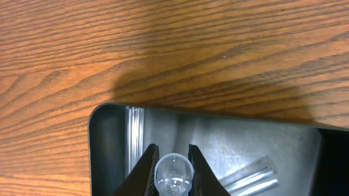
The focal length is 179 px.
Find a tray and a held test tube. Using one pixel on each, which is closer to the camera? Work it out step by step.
Tray: at (106, 152), depth ≈ 15.8 cm
Held test tube: at (174, 174), depth ≈ 7.4 cm
Comparison: 7.4 < 15.8
Answer: held test tube
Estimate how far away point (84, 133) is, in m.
0.20
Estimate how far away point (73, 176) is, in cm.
20.9
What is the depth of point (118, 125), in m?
0.17
